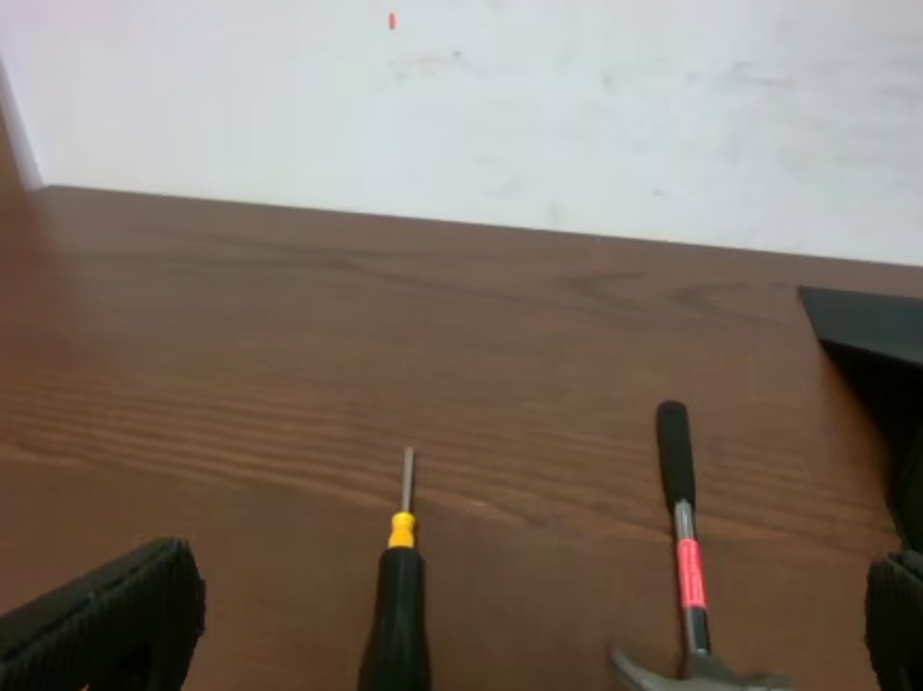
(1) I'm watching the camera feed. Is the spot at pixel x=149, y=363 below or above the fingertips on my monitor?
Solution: above
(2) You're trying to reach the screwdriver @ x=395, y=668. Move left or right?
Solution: left
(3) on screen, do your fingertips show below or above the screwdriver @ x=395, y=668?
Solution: above
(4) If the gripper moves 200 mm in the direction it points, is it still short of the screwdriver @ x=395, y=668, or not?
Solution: no
